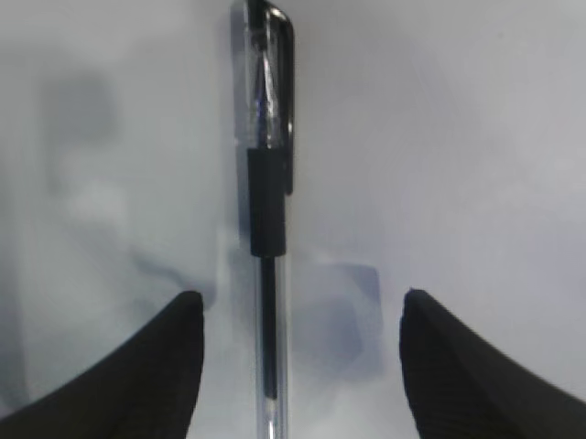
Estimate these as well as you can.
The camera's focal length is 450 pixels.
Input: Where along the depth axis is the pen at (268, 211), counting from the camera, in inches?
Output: about 4.9 in
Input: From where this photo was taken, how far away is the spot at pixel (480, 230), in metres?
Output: about 0.132 m
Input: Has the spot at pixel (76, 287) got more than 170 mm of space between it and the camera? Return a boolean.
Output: false
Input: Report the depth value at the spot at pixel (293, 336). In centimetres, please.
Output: about 13.5 cm
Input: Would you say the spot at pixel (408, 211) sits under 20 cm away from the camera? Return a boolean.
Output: true
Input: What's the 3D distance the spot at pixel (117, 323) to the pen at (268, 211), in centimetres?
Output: about 5.7 cm
